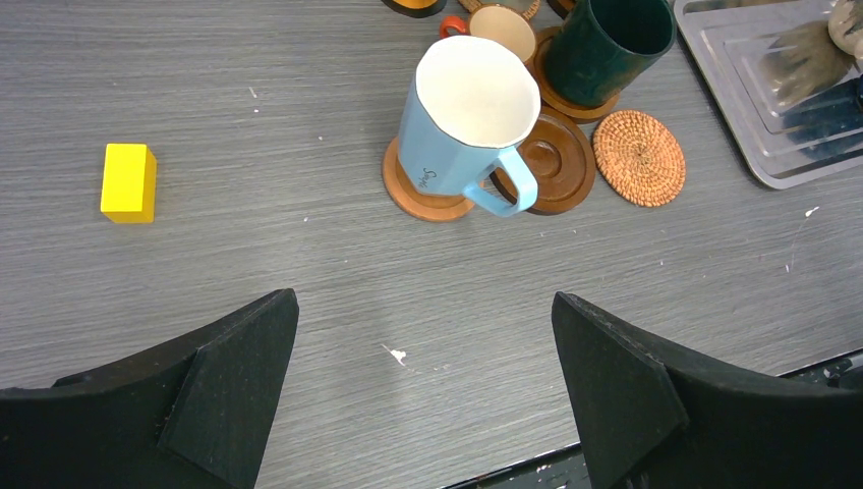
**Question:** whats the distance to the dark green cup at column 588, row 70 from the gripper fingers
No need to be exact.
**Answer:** 33 centimeters.

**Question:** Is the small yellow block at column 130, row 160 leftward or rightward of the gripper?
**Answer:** Left.

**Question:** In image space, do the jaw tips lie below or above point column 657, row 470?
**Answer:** Above.

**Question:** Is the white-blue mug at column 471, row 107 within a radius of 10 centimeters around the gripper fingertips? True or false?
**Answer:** False.

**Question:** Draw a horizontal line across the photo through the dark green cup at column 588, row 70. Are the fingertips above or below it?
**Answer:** Below.

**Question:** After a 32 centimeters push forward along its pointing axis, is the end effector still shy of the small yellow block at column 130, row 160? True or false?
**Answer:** False.

